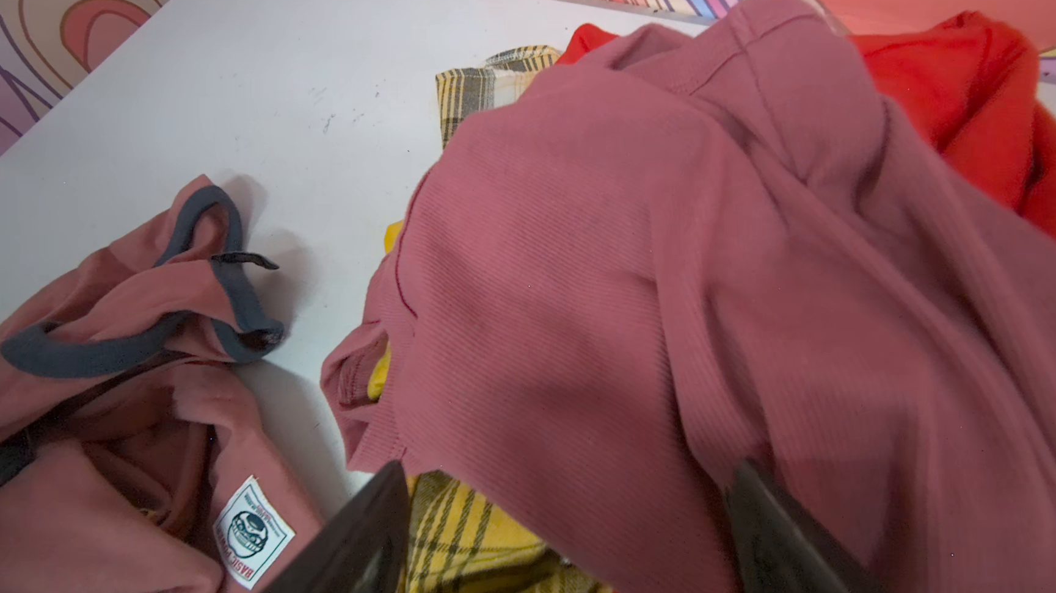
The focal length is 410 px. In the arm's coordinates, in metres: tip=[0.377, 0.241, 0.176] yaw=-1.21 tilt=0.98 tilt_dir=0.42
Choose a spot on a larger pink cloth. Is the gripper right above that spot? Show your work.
Larger pink cloth: pixel (634, 263)
Where the gripper would land: (570, 482)
Error right in the picture ~ 0.023 m
Error up in the picture ~ 0.060 m
Picture right, in the arm's axes = (cos(yaw), sin(yaw)) = (cos(-1.21), sin(-1.21)) = (0.353, -0.936)
Picture up, in the arm's axes = (-sin(yaw), cos(yaw)) = (0.936, 0.353)
Move = error right * picture right + error up * picture up = 0.023 * (0.353, -0.936) + 0.060 * (0.936, 0.353) = (0.064, 0.000) m
New position = tip + move = (0.377, 0.241) + (0.064, 0.000) = (0.441, 0.241) m
Length of the move = sqrt(0.064**2 + 0.000**2) = 0.064 m
Lined up (within 0.02 m)? 0.064 >= 0.02, so no
